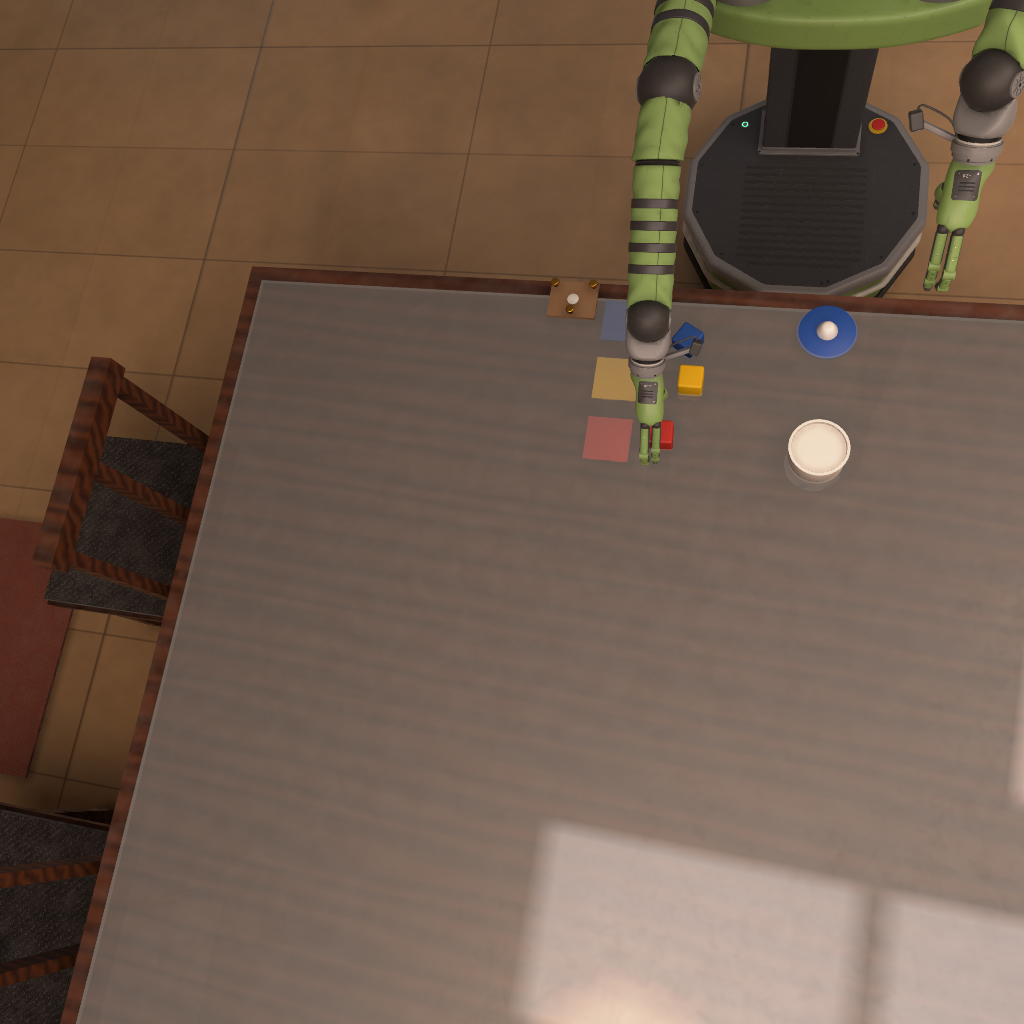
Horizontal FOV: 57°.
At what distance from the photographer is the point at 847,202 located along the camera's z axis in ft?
8.102

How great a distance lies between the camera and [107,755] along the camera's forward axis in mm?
2730

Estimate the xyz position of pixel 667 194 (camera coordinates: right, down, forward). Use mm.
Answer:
(253, -517, 1542)

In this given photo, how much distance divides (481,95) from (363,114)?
0.406 metres

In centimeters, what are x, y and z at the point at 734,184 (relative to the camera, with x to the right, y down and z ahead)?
(59.9, -88.1, 254.7)

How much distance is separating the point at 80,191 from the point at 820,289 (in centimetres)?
253.8

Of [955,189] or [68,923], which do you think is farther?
[68,923]

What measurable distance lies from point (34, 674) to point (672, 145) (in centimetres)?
238.8

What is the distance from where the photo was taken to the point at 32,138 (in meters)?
3.438

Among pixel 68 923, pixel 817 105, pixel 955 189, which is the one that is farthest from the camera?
pixel 817 105

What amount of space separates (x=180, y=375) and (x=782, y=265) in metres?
1.868

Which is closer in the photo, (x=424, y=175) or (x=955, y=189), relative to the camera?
(x=955, y=189)

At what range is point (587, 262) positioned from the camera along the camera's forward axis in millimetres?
2863

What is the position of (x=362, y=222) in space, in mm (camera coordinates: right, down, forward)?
(-483, -936, 3060)

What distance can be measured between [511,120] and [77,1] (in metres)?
1.851

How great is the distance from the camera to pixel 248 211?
10.370 feet

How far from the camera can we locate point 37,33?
3.579m

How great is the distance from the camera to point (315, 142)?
125.38 inches

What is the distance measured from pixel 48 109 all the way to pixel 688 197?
2.431 meters

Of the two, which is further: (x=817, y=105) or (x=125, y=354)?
(x=125, y=354)

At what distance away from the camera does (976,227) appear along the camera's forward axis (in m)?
2.655

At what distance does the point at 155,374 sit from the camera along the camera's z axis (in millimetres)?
3055

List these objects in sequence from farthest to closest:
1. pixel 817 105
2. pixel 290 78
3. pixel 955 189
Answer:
pixel 290 78
pixel 817 105
pixel 955 189
